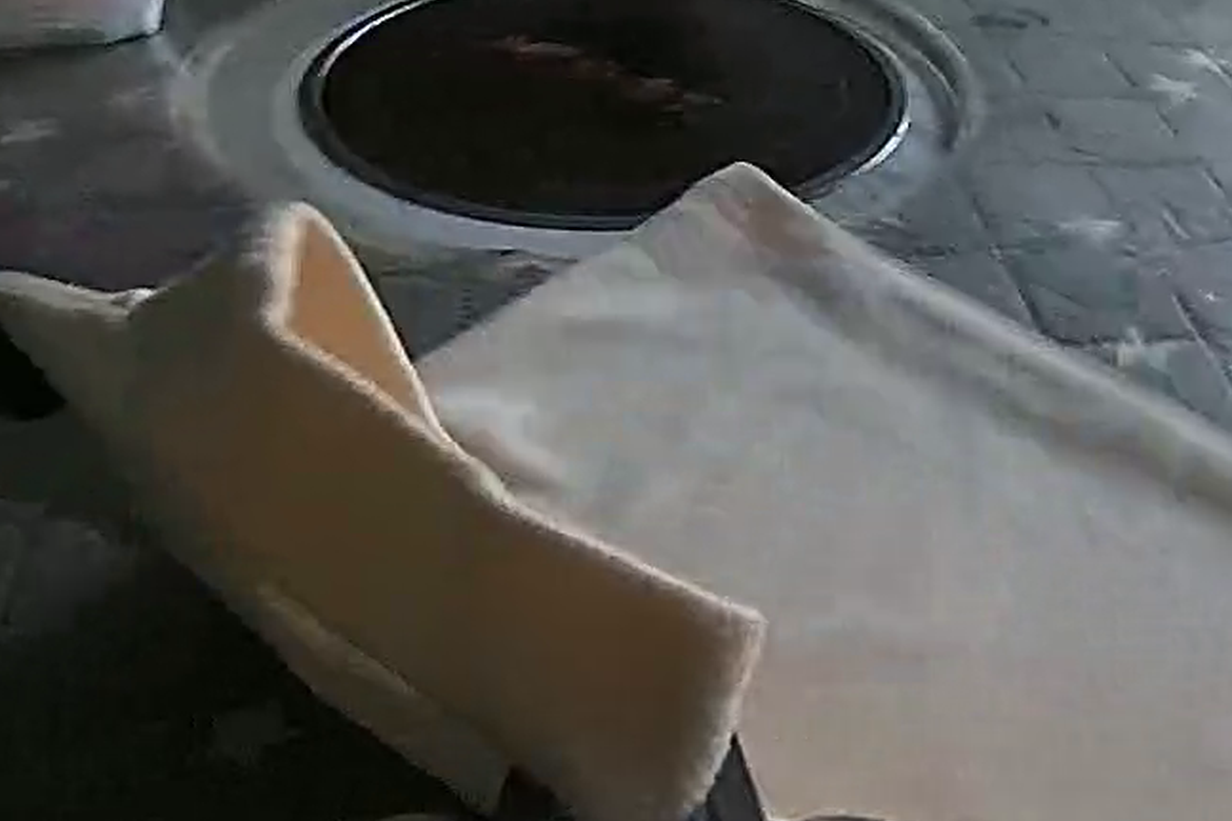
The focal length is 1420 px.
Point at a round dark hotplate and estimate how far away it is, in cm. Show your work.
Position in the image: (553, 94)
Endpoints: (303, 97), (905, 97)
Size in pixels = 905 - 303 = 602 px
Actual size: about 24.1 cm
Depth = focal length * actual size / size in pixels = 1420 * 24.1 / 602 = 56.8 cm
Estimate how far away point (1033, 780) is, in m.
0.289
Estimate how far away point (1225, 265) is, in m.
0.450
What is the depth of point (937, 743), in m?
0.297
